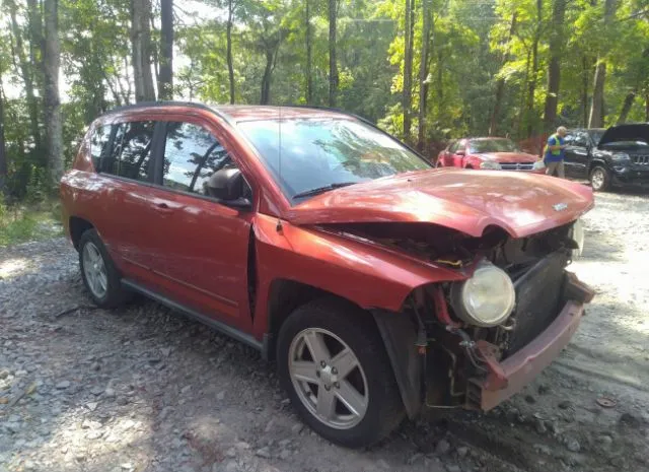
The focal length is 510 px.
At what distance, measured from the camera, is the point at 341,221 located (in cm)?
272

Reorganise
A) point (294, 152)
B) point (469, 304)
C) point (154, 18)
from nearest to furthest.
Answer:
1. point (469, 304)
2. point (294, 152)
3. point (154, 18)

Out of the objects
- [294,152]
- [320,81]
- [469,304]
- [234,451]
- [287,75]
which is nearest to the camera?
[469,304]

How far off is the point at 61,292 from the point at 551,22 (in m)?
20.1

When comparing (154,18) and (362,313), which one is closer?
(362,313)

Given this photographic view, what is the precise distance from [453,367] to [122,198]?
124 inches

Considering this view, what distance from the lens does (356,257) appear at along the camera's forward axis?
2.58m

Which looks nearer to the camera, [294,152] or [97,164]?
[294,152]

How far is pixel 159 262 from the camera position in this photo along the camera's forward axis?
13.3 feet

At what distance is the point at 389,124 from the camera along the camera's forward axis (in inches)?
1009

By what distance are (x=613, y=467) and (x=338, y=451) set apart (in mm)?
1477

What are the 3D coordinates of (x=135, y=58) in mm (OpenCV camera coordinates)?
(-5253, -4929, 14148)

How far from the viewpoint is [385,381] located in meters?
2.60

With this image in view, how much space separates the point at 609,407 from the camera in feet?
10.7

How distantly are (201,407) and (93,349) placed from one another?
1.46 metres

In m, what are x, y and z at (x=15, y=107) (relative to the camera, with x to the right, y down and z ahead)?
(-9.41, -3.92, 15.52)

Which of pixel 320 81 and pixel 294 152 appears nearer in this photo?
pixel 294 152

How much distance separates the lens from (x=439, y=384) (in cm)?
255

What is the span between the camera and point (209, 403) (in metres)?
3.45

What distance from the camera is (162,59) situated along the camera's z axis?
644 inches

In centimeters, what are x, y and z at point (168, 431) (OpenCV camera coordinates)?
(-96, 121, 314)

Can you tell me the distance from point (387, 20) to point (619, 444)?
1231 inches

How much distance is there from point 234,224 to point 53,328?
2.65 m
